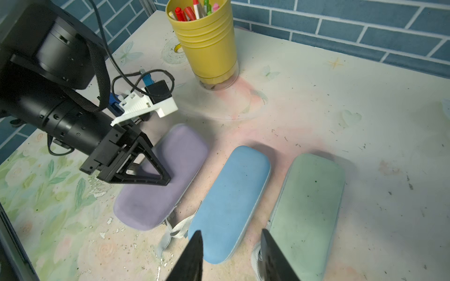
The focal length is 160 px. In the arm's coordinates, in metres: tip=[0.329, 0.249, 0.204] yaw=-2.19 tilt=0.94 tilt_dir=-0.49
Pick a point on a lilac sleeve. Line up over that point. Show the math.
Lilac sleeve: at (146, 207)
Spot straight below the gripper: (248, 232)
Offset right in the image ≈ -0.146 m
Offset up in the image ≈ 0.031 m
Image right, in the arm's axes = (cos(yaw), sin(yaw)) = (cos(-2.19), sin(-2.19)) = (-0.580, -0.814)
Image up, in the arm's axes = (-sin(yaw), cos(yaw)) = (0.814, -0.580)
Move = offset right × image right + offset up × image up = -0.146 × (-0.580, -0.814) + 0.031 × (0.814, -0.580) = (0.110, 0.101) m
Goal = tip + move = (0.329, 0.249) + (0.110, 0.101) = (0.439, 0.350) m
Length of the move = √(0.110² + 0.101²) = 0.149 m
Already lined up (within 0.02 m)? 0.149 ≥ 0.02, so no
